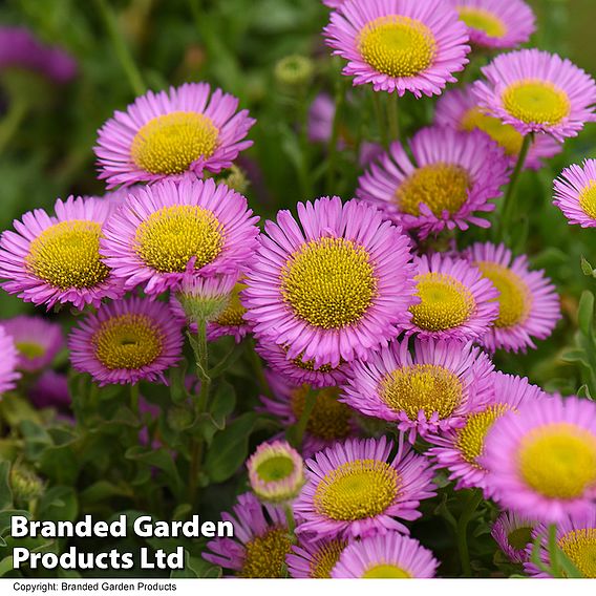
width of the yellow disc floret near (328, 282) in scene: 2.0 centimetres
the daisy-like bloom near (331, 280) measured width: 3.8 centimetres
camera-to-green stem near (464, 531) distance: 29.4 centimetres
Euclidean distance the green stem near (464, 531) to the yellow disc floret near (328, 282): 6.1 centimetres
